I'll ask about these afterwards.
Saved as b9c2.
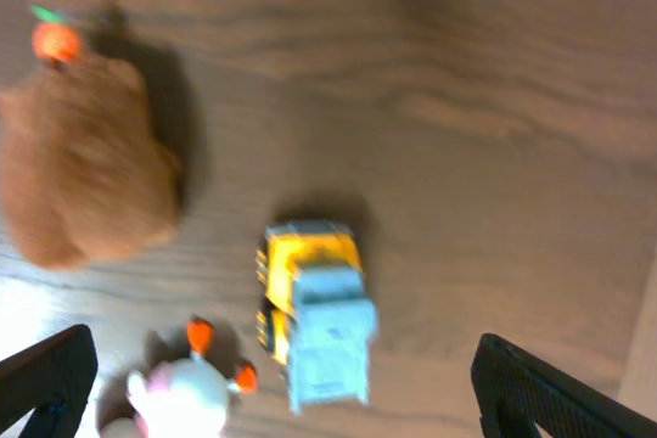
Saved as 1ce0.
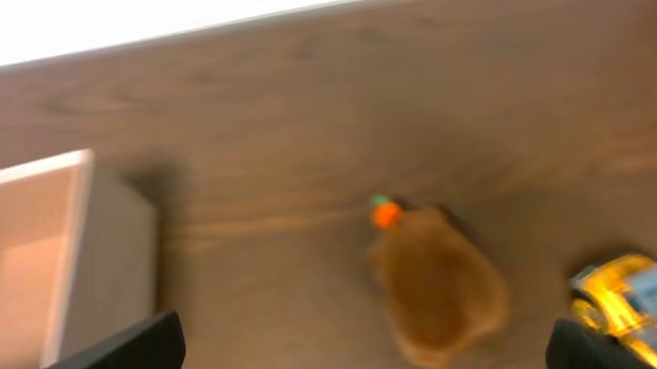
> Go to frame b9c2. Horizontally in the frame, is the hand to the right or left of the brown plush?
right
